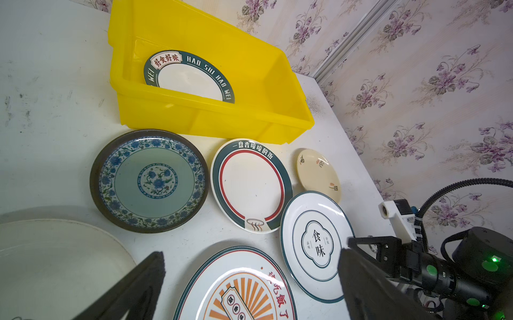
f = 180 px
Query: For the gripper to line up with the bin at (208, 119), what vertical move in the gripper's own frame is needed?
Result: 0.9cm up
Query: how far is the hand from the teal plate at (150, 180) at the finger tips
1) 37.0cm
2) 22.8cm
Result: 2
Query: Moving forward 10cm along where it's aimed, does the hand stay short of the bin at (208, 119)?
1) No
2) Yes
Result: 2
Query: The bin at (208, 119) — left of the gripper or not?
1) No
2) Yes
Result: 2
